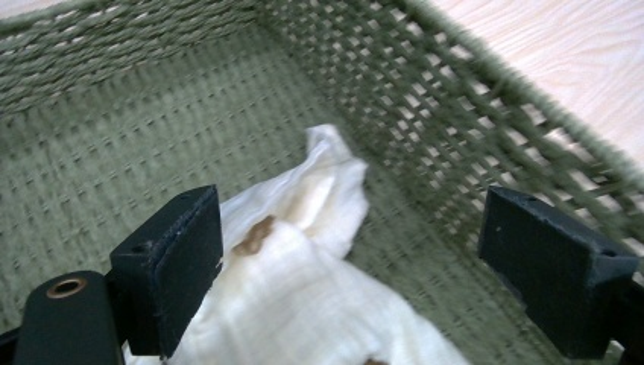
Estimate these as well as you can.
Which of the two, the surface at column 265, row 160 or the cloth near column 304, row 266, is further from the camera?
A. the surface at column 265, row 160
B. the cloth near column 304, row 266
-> A
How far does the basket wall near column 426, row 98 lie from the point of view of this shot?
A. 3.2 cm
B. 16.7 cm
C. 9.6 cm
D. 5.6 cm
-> B
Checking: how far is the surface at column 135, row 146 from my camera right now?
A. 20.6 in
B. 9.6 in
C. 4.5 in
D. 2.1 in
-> B
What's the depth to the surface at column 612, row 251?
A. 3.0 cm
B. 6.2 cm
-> B
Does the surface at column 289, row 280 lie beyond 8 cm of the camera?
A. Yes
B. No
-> A
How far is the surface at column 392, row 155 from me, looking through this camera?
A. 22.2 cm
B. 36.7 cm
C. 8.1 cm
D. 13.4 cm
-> A
